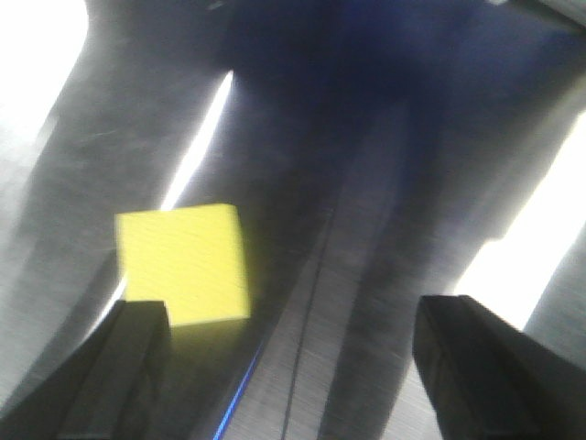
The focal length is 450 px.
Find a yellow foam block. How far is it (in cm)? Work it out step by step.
Pixel: (181, 258)
Edge pixels: (123, 272), (243, 258)
Size in pixels = sqrt((243 - 123)**2 + (272 - 258)**2) = 121 px
True size ~ 6.1 cm
Distance = focal length * true size / size in pixels = 450 * 6.1 / 121 = 22.7 cm
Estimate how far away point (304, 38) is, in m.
0.350
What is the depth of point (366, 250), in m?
0.305
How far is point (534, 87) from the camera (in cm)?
36.0
